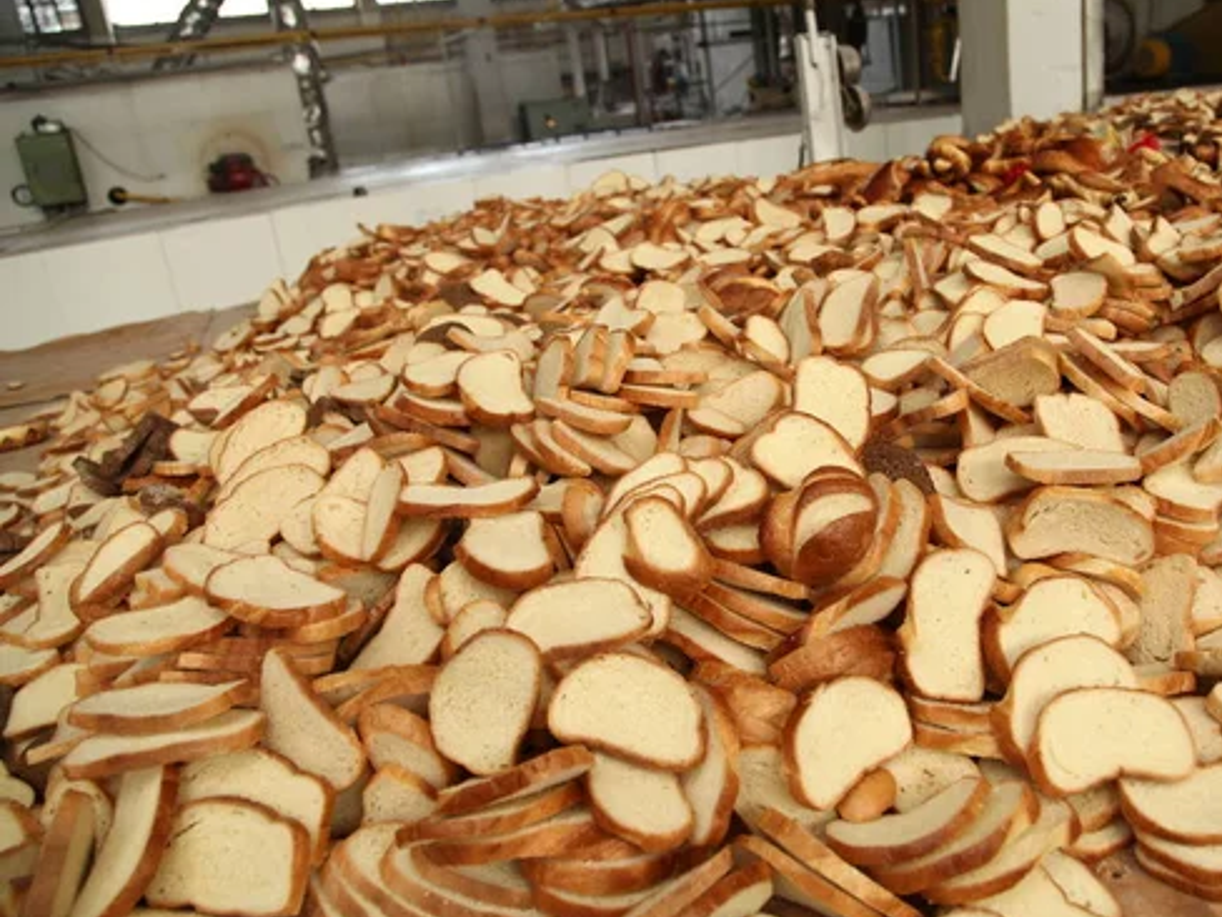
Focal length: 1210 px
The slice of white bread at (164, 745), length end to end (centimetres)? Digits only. 12.0
